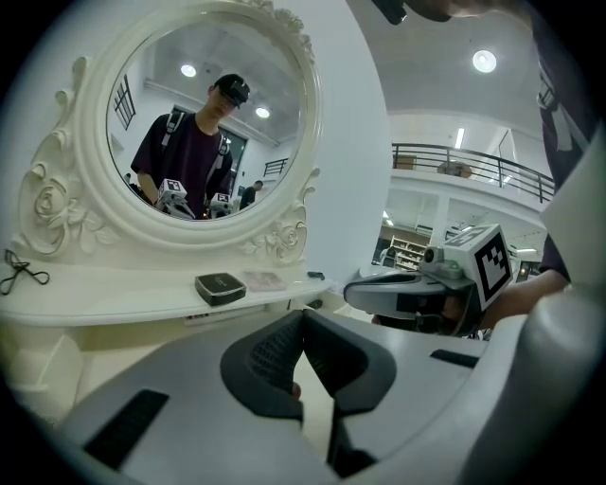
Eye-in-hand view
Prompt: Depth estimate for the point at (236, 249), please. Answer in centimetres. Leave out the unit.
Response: 31

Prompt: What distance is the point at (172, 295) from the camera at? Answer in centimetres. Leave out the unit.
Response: 16

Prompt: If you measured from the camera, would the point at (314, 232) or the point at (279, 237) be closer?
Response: point at (279, 237)

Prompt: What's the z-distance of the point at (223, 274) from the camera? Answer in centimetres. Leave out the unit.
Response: 24

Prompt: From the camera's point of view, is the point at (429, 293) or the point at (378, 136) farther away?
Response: point at (378, 136)

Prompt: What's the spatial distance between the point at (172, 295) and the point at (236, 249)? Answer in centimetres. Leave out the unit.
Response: 16

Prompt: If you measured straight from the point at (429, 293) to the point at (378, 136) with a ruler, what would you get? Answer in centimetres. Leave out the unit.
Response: 121

